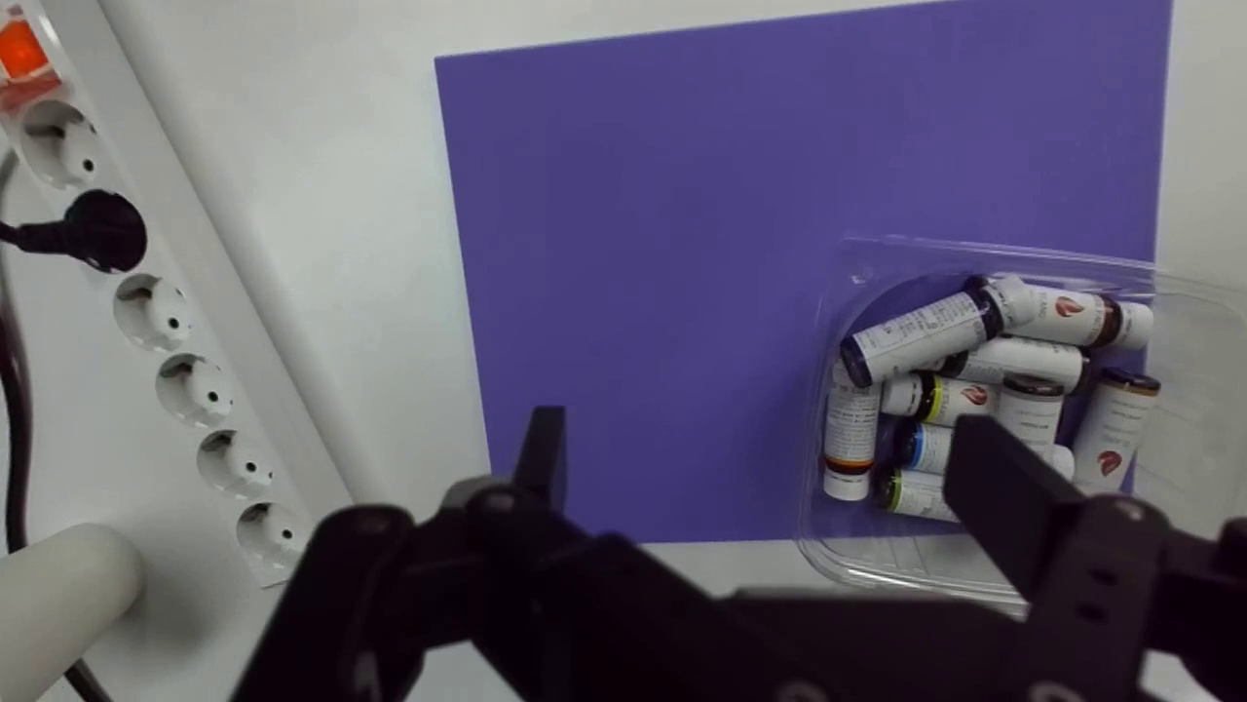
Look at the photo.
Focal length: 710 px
Query: x, y, z in cm of the white power strip relative to the camera (x forward, y right, z up)?
Result: (34.6, -21.2, 0.1)
Query: camera frame is x forward, y right, z up. where is the bottle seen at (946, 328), in cm?
Result: (29.9, 13.3, 1.1)
